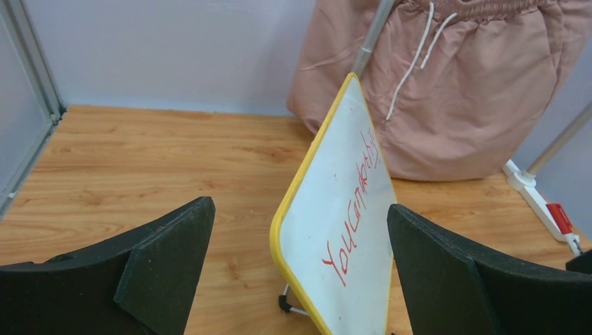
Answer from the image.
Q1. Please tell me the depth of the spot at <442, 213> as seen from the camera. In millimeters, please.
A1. 630

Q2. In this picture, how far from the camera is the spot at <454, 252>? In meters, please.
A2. 0.086

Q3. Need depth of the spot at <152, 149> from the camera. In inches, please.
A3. 23.5

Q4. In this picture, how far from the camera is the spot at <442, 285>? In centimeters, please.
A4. 9.1

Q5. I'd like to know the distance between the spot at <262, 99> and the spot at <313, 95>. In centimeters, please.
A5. 19.5

